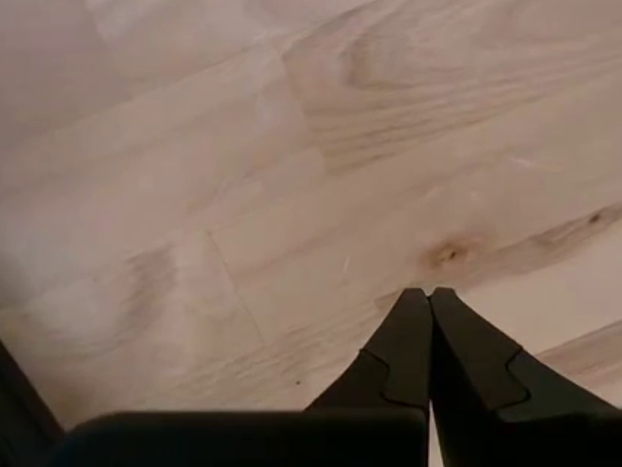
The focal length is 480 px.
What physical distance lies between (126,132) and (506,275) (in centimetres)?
14.0

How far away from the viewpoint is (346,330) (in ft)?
0.591

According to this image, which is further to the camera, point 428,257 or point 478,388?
point 428,257

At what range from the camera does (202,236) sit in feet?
0.568

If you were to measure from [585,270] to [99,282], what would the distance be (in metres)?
0.177

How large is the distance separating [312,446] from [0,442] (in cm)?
17.9

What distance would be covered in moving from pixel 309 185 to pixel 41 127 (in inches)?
3.43

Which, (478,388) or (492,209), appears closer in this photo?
(478,388)

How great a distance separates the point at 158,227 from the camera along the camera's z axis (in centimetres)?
17.3

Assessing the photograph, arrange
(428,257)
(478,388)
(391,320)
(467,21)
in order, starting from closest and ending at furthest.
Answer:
(478,388) → (391,320) → (467,21) → (428,257)

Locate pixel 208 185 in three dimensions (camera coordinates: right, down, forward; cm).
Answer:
(-3.4, -1.6, 16.8)

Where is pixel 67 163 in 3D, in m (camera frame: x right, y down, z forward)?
(-0.078, -0.023, 0.169)

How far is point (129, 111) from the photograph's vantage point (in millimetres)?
163

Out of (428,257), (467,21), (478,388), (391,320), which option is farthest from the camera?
(428,257)

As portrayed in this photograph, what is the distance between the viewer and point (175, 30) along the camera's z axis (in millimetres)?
156

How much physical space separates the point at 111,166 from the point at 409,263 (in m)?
0.106

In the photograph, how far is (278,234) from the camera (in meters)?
0.172

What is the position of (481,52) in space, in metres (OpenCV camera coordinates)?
(0.056, -0.059, 0.152)

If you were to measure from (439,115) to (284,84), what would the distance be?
0.171 feet

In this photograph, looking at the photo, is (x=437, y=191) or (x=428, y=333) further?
(x=437, y=191)

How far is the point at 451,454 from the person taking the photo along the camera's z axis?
79 millimetres

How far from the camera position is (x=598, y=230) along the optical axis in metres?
0.166

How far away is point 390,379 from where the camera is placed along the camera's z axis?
0.064 meters
